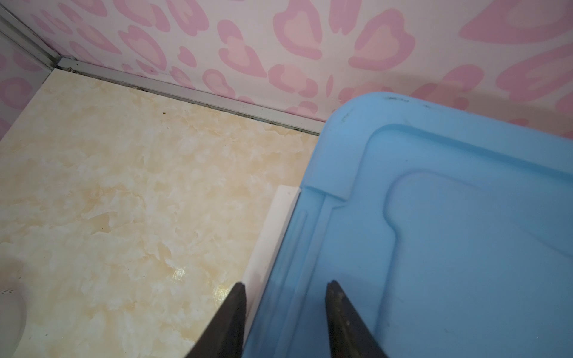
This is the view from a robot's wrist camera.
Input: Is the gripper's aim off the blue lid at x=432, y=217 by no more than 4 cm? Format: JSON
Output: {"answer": false}
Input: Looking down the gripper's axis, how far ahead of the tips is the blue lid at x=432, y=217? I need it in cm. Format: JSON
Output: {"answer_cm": 2}
